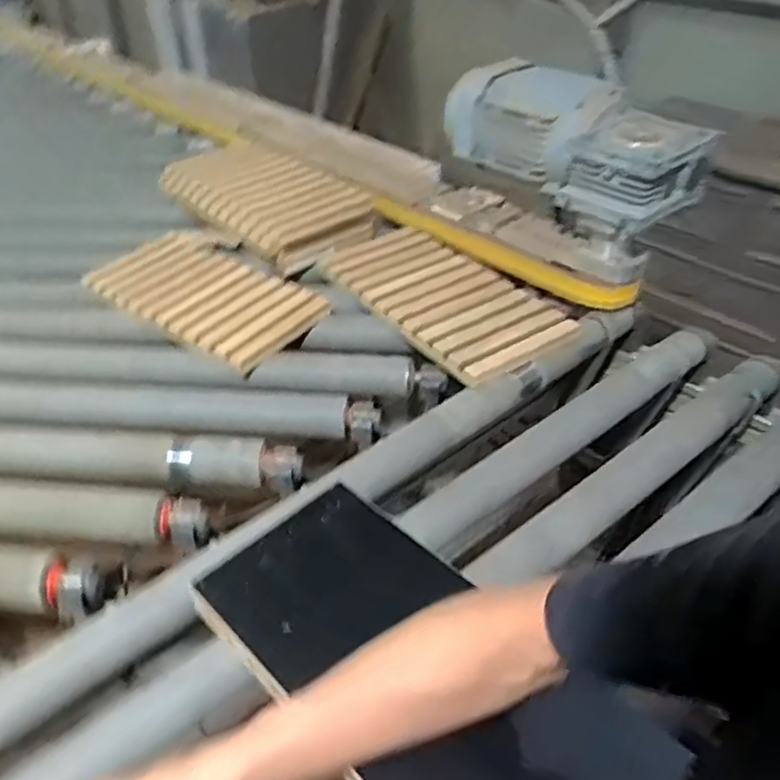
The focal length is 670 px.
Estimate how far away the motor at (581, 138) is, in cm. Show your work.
Edges: (451, 91), (696, 202)
Real span ≈ 35.2 cm
Span in pixels = √((696 − 451)² + (202 − 91)²) = 269 px
Depth = focal length × real span / span in pixels = 670 × 35.2 / 269 = 87.7 cm
